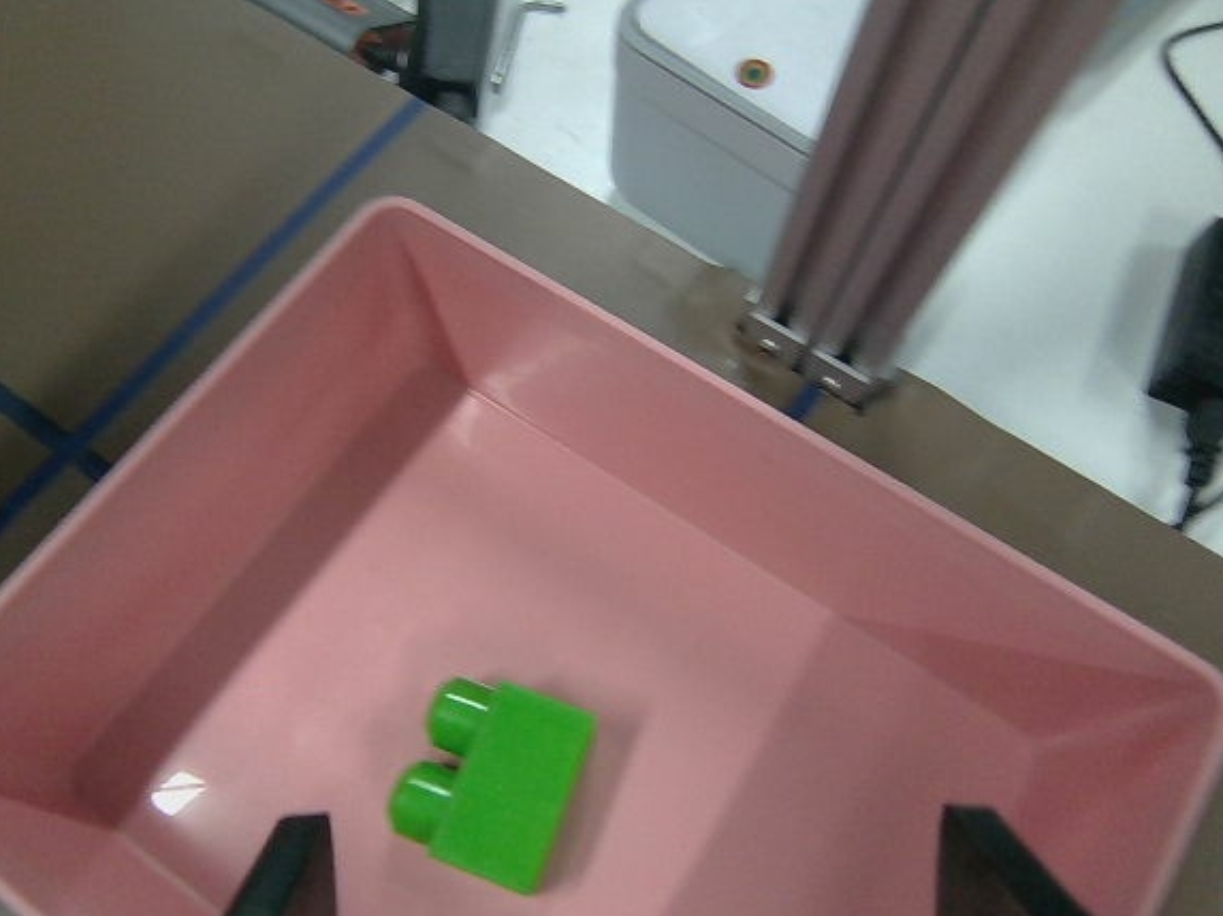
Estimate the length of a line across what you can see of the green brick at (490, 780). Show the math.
Physical span ~ 6.4 cm
Opposite edges: (455, 868), (527, 688)
Apparent span = sqrt((527 - 455)**2 + (868 - 688)**2) = 194 px
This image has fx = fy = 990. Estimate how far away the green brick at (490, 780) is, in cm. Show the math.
Distance from the camera = focal length * physical span / apparent span = 990 * 6.4 / 194 = 32.7 cm
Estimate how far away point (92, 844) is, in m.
0.337
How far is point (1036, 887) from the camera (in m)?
0.119
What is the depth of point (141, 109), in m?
0.500
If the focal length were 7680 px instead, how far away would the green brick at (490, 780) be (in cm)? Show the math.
Distance from the camera = focal length * physical span / apparent span = 7680 * 6.4 / 194 = 253.4 cm
